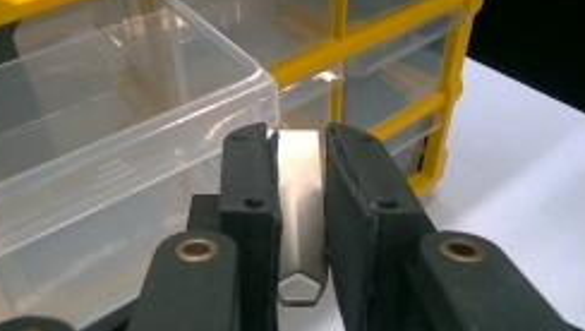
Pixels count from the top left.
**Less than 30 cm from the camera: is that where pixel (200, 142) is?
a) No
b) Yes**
b

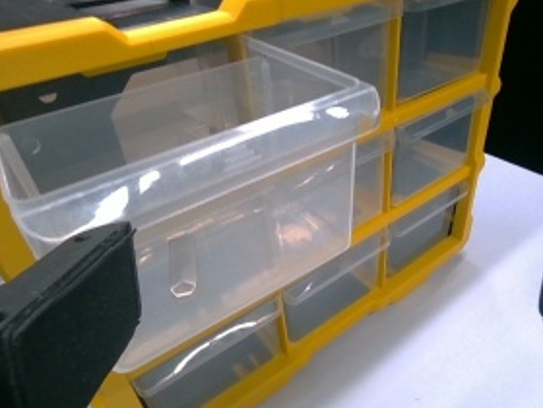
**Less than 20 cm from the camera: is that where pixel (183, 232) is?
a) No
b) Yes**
b

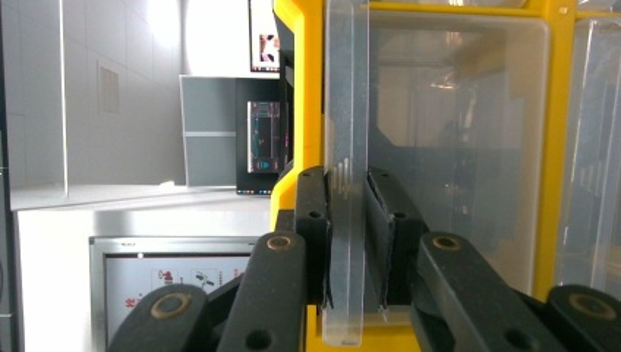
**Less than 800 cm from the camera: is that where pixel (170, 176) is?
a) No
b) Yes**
b

